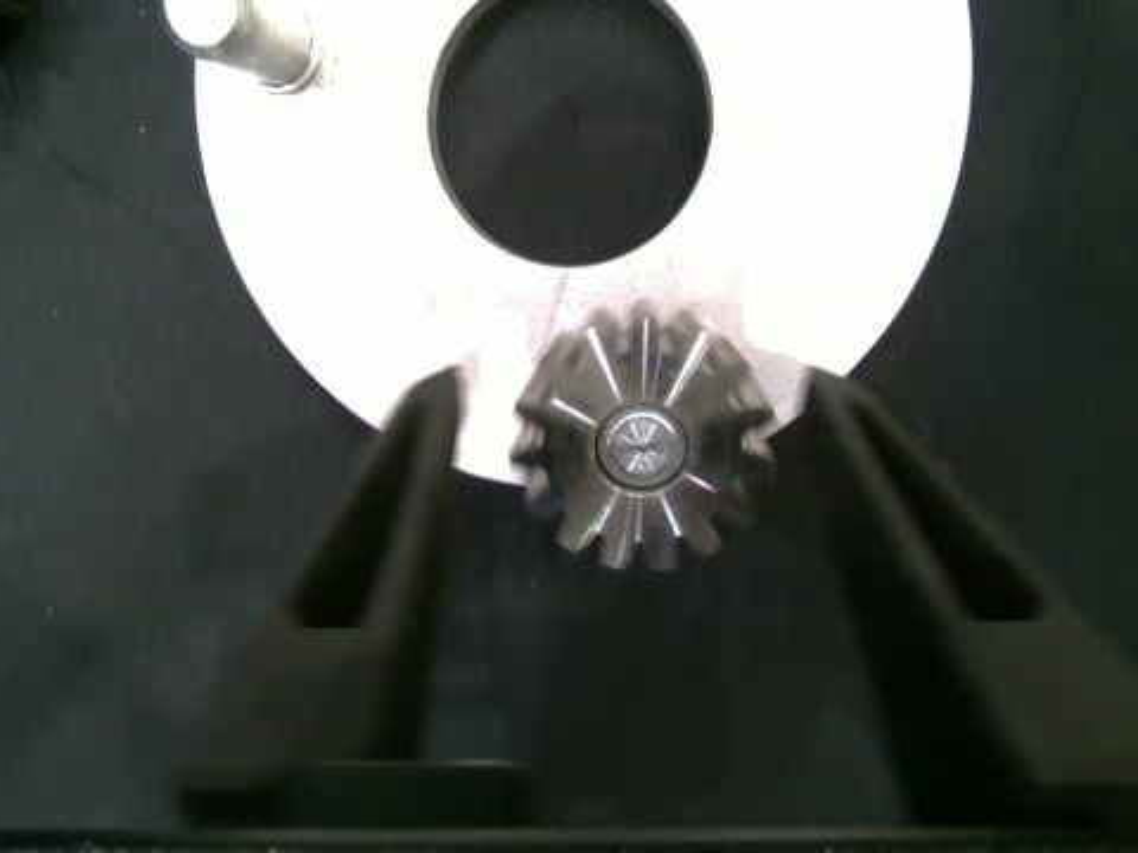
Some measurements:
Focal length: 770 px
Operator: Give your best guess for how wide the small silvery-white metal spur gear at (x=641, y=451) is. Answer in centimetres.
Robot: 3.6
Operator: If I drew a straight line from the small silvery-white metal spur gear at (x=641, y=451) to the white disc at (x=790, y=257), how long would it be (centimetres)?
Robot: 5.2
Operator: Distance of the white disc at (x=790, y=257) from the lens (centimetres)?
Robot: 13.8
